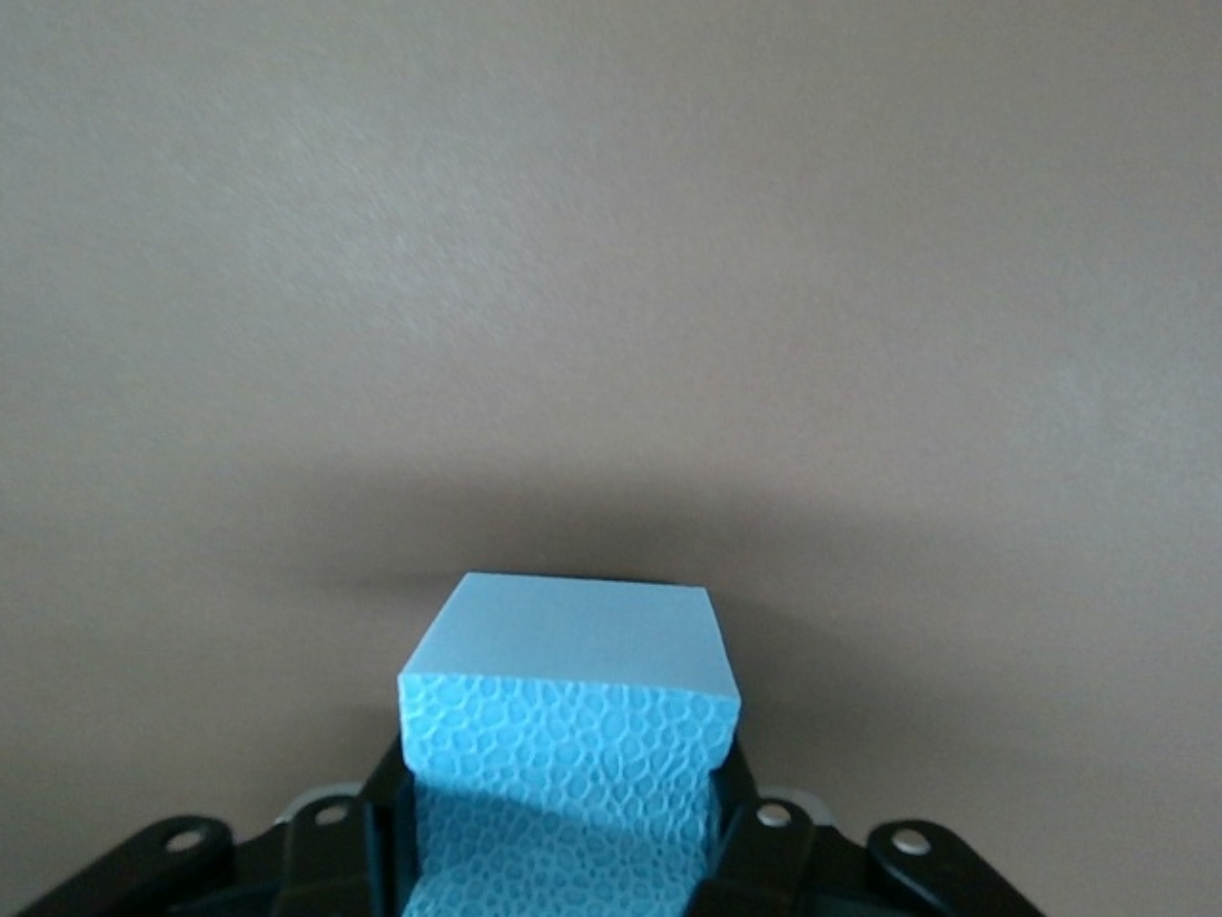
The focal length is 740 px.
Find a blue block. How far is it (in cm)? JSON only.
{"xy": [569, 705], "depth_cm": 12.3}
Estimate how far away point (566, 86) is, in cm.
17.2
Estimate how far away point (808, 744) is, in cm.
20.2
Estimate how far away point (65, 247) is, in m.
0.16
